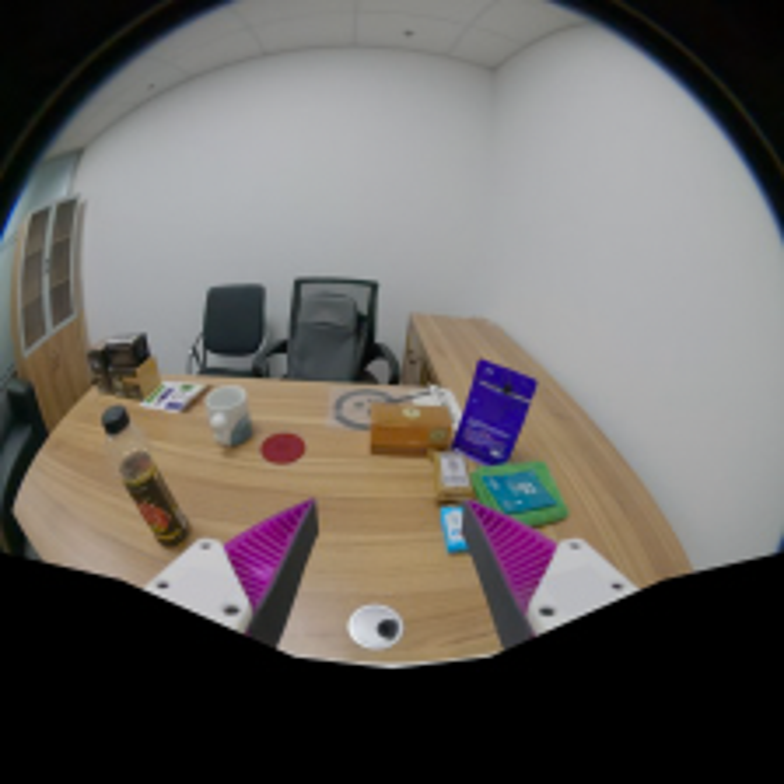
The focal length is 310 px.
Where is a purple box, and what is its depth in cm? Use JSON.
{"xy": [498, 407], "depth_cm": 55.9}
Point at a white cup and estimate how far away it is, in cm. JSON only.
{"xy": [232, 418], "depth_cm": 51.7}
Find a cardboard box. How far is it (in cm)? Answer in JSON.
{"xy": [414, 425], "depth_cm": 55.8}
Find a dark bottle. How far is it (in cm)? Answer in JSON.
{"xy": [148, 495], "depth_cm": 27.6}
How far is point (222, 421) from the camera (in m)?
0.49
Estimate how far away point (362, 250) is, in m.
1.65
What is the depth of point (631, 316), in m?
0.64
